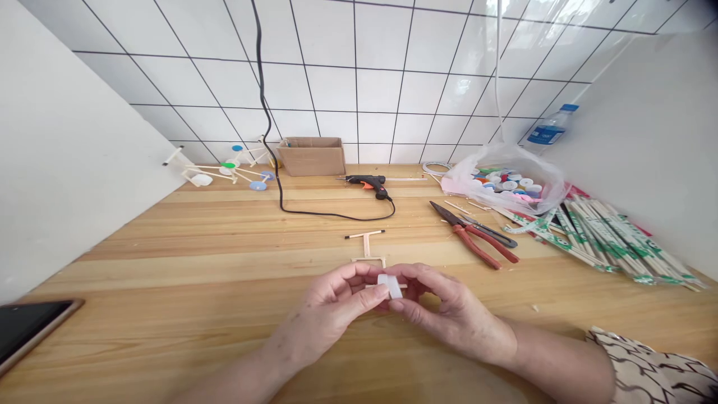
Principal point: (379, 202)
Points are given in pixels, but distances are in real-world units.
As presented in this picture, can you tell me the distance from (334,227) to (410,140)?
38.5 cm

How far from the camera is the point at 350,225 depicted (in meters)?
0.336

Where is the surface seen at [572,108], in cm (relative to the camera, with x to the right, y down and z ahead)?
(45.8, -29.6, 41.7)

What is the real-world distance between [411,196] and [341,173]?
20.6 centimetres

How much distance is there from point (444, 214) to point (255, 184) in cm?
42.6

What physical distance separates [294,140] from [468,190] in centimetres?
46.3

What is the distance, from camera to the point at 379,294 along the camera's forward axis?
0.172 metres

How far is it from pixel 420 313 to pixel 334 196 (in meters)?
0.327

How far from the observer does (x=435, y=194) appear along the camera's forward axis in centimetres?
43.7

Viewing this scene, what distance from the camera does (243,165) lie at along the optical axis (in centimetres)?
49.8

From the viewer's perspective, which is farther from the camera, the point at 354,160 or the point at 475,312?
the point at 354,160

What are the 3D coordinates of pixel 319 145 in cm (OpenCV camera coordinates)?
(-16.1, -20.1, 46.9)

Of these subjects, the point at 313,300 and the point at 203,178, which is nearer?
the point at 313,300

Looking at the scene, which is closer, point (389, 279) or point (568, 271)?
point (389, 279)

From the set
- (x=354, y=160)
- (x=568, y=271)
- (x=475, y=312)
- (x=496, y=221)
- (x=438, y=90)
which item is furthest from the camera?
(x=354, y=160)

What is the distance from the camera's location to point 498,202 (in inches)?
15.31

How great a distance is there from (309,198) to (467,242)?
346 mm

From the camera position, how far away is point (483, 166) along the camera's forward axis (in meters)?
0.534

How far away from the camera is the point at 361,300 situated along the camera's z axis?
0.162m

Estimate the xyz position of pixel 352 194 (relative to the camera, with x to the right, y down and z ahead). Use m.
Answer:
(-0.065, -0.024, 0.419)

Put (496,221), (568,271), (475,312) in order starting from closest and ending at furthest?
(475,312)
(568,271)
(496,221)

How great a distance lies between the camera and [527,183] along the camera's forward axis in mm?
458

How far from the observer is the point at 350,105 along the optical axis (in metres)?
0.410
